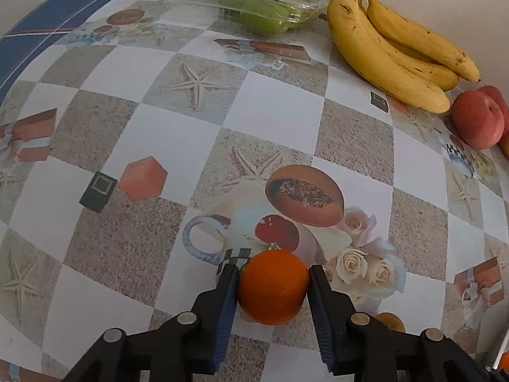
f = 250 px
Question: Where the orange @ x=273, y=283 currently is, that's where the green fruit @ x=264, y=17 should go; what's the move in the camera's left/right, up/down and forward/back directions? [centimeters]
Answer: Right 0.7 cm / down 21.1 cm / back 8.9 cm

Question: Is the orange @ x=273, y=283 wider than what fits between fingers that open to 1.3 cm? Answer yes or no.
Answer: Yes

